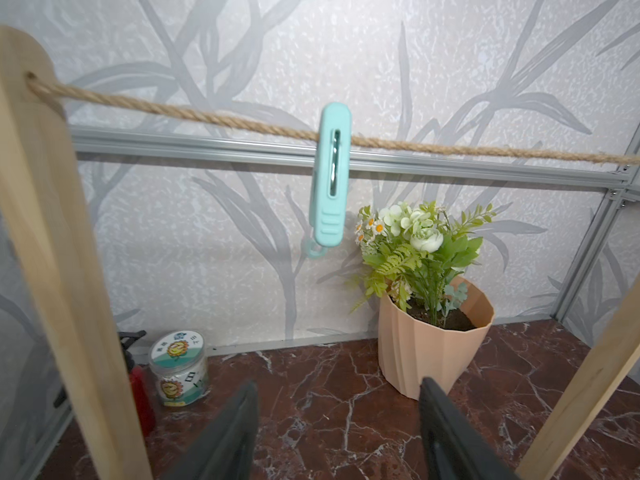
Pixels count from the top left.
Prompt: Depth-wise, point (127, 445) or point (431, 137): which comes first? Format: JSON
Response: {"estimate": "point (127, 445)"}

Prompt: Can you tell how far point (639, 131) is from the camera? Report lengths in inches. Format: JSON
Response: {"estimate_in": 22.9}

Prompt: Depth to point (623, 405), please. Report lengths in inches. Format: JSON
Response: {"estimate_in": 20.0}

